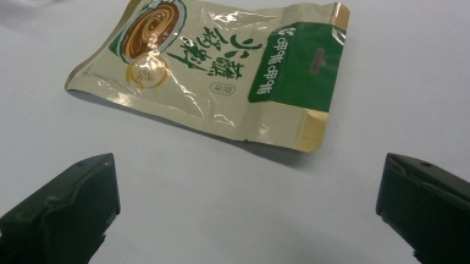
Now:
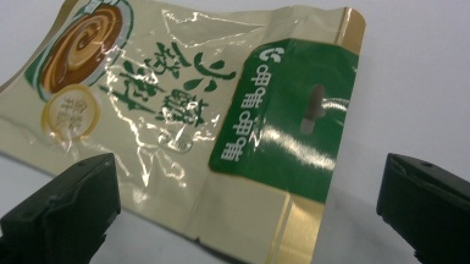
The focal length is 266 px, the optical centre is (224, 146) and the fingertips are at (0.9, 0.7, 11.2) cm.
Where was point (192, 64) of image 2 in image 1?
[229, 42]
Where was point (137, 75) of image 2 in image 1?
[192, 47]
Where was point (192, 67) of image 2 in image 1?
[229, 44]
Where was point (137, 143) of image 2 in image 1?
[196, 89]
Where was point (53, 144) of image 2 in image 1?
[135, 91]
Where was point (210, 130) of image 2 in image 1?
[247, 80]
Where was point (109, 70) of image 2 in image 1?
[172, 43]
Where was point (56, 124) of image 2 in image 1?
[137, 77]
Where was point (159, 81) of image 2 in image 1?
[207, 51]
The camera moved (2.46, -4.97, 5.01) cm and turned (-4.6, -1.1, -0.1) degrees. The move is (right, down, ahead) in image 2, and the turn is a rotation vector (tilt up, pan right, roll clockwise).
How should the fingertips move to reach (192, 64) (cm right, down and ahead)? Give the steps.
In image 1: (229, 42)
Lens distortion: small
Corrected for the turn = (229, 42) rotated by (4.6, 1.1, 0.1) degrees = (235, 16)
Parallax in y = 16 - 64 = -48 px
Pixels from centre = 16 - 146 = -130 px
Depth = (focal length × move down - pixels from centre × move ahead) / parallax = (266 × (-4.97) - (-130) × 5.01) / (-48) = (-1322.02 - (-651.3)) / (-48) = -670.72 / (-48) = 14.0 cm
Right of the camera = (x - centre x) × depth / focal length = (192 - 224) × 14.0 / 266 = -1.7 cm
Down from the camera = (y - centre y) × depth / focal length = (64 - 146) × 14.0 / 266 = -4.3 cm
From the fingertips = (right, down, depth) - fingertips = (-1.7, -4.3, 14.0) - (0.9, 0.7, 11.2) = (-2.6, -5.0, 2.8) cm
Is that point where the fingertips would close? no
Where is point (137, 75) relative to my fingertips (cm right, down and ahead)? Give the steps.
In image 1: (192, 47)
Lens distortion: small
Corrected for the turn = (192, 47) rotated by (4.6, 1.1, 0.1) degrees = (196, 22)
Parallax in x = 196 - 137 = 59 px
Pixels from centre = 196 - 224 = -28 px
Depth = (focal length × move right - pixels from centre × move ahead) / parallax = (266 × 2.46 - (-28) × 5.01) / 59 = (654.36 - (-140.28)) / 59 = 794.64 / 59 = 13.5 cm
Right of the camera = (x - centre x) × depth / focal length = (137 - 224) × 13.5 / 266 = -4.4 cm
Down from the camera = (y - centre y) × depth / focal length = (75 - 146) × 13.5 / 266 = -3.6 cm
From the fingertips = (right, down, depth) - fingertips = (-4.4, -3.6, 13.5) - (0.9, 0.7, 11.2) = (-5.3, -4.3, 2.3) cm
Is that point where the fingertips would close? no
